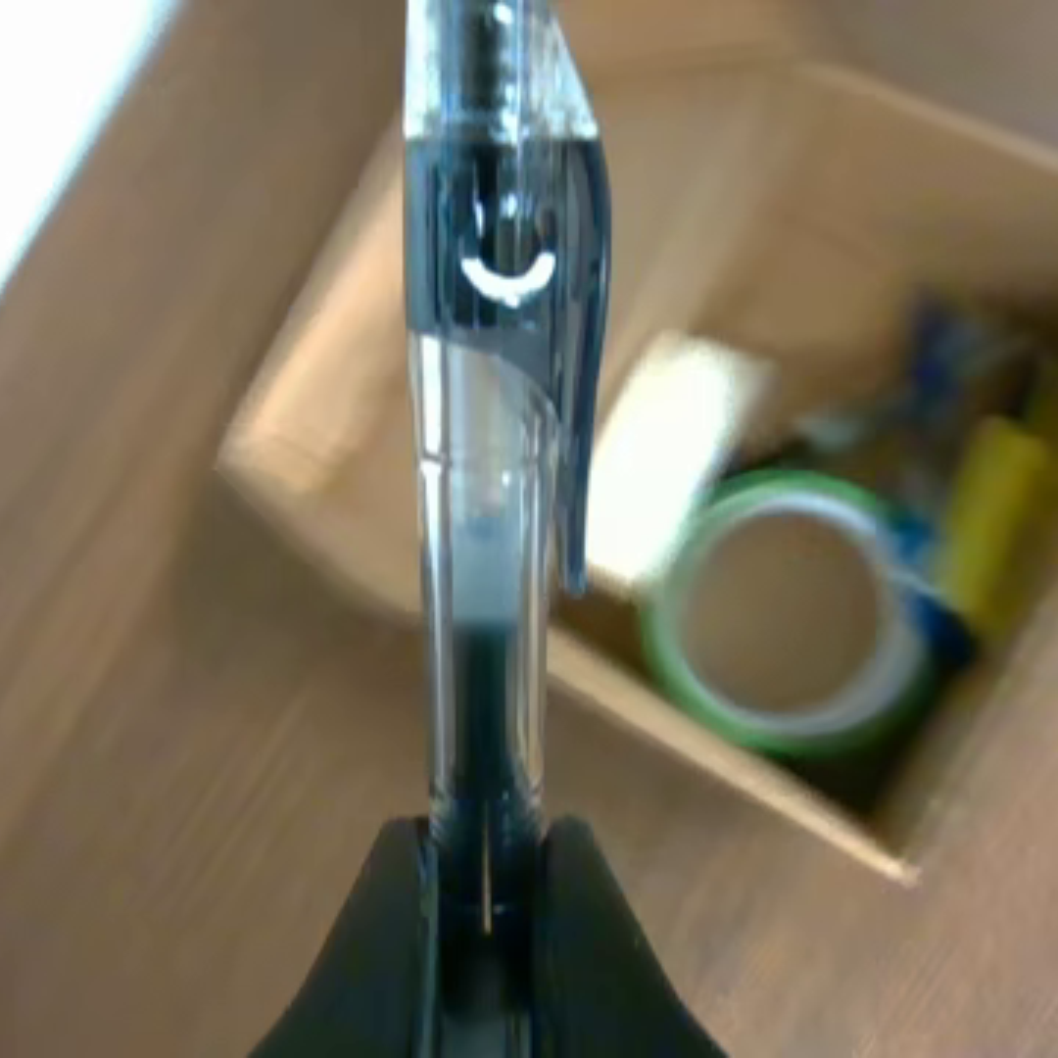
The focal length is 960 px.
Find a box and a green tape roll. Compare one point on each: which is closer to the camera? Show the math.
Box: at (815, 195), depth ≈ 36.9 cm
Green tape roll: at (830, 724), depth ≈ 30.5 cm
Depths: 30.5 < 36.9
Closer to the camera: green tape roll
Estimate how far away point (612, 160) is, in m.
0.386
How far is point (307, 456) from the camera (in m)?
0.390
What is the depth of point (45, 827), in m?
0.410
